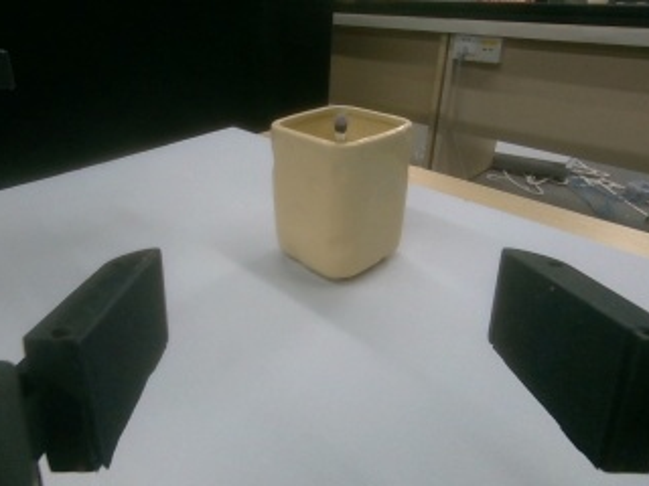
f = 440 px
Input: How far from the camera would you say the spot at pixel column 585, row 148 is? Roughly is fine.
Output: 150 cm
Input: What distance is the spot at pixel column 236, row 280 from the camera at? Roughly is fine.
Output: 34 cm
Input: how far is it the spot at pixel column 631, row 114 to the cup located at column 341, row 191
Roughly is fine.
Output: 145 cm
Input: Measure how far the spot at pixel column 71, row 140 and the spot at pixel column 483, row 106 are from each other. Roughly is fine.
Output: 137 cm
